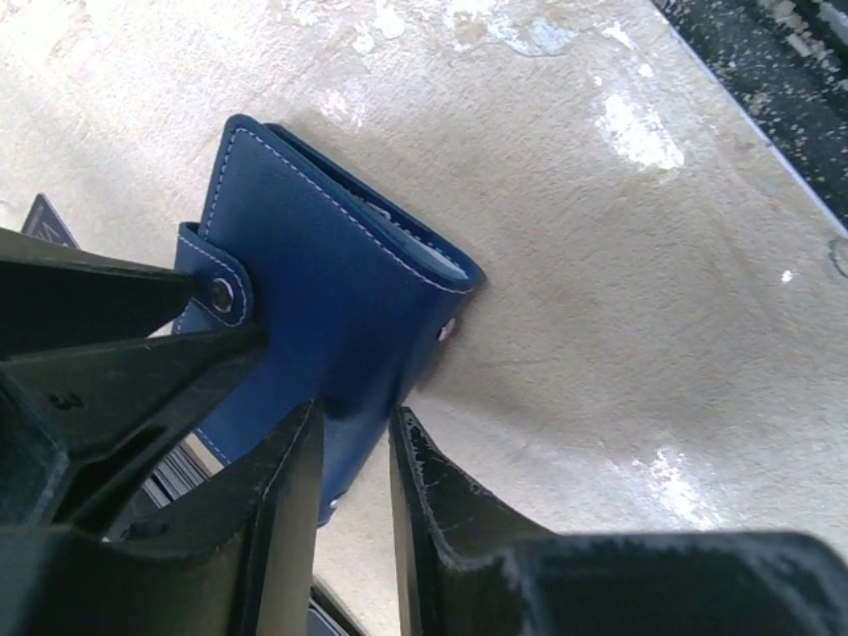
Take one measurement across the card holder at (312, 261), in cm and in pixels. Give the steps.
Real size ≈ 7.7 cm
Opposite edges: (178, 247), (406, 394)
Apparent size = √((406 - 178)² + (394 - 247)²) = 271 px
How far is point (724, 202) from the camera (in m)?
0.11
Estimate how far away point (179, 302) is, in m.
0.17
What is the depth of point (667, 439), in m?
0.13
